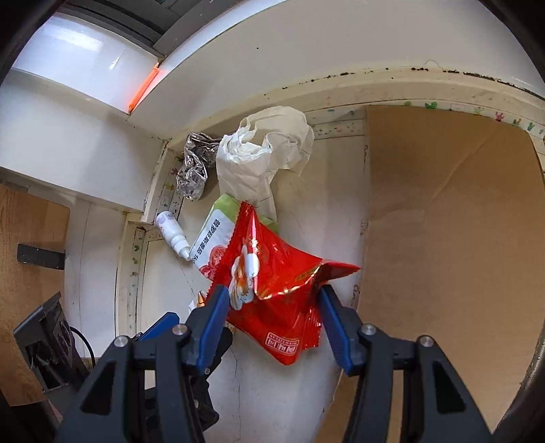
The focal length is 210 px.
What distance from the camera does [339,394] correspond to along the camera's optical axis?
4.08 inches

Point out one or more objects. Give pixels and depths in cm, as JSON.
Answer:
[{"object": "brown cardboard sheet", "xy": [450, 239], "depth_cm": 9.0}, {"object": "crinkly red foil snack bag", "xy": [273, 273], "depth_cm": 10.4}]

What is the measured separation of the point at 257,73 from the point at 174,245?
0.621 feet

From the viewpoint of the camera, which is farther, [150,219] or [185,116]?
[150,219]

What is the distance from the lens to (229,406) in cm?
15.7

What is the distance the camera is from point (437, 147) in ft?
0.321

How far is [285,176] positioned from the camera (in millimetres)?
172

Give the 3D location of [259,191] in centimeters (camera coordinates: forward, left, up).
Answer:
(12.8, 0.9, 2.7)

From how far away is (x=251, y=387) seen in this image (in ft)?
0.492

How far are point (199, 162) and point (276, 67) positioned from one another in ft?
0.359

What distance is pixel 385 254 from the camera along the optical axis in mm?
110

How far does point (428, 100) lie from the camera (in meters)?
0.096

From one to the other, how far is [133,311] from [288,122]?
35.4 centimetres

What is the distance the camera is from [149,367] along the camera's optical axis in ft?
0.198

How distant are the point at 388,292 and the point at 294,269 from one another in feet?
0.191

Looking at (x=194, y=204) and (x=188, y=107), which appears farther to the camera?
(x=194, y=204)

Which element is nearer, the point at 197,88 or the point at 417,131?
the point at 417,131

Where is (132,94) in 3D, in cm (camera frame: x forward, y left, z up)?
(17.1, 17.6, 17.5)
